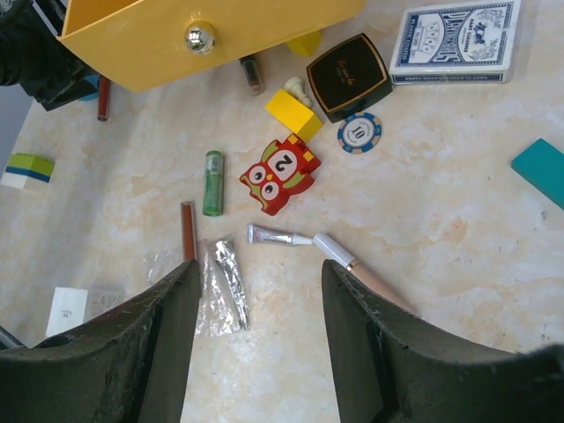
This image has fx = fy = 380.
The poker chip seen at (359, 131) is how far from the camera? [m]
0.343 meters.
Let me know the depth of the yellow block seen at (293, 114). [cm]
35.6 centimeters.
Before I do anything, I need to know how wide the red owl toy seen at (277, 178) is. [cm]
6.8 centimeters.
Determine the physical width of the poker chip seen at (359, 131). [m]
0.039 meters.
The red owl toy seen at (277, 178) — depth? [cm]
35.4 centimeters.
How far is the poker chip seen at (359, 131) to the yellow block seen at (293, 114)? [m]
0.064 meters.
